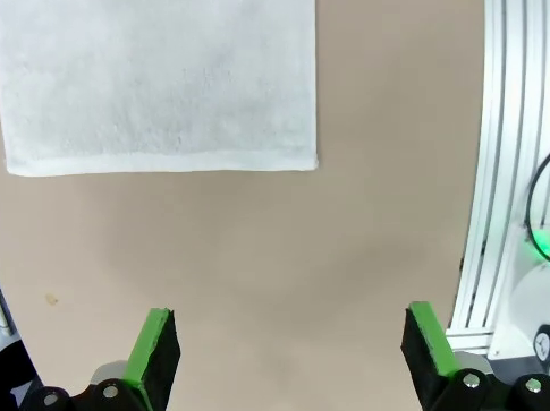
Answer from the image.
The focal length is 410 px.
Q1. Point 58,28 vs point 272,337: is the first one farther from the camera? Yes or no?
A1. No.

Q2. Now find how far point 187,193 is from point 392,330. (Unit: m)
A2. About 0.265 meters.

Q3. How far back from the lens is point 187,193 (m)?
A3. About 0.398 meters.

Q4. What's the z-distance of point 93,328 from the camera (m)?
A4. About 0.492 meters.

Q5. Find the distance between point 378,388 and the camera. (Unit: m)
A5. About 0.466 meters.

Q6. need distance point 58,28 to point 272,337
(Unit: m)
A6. About 0.406 meters.

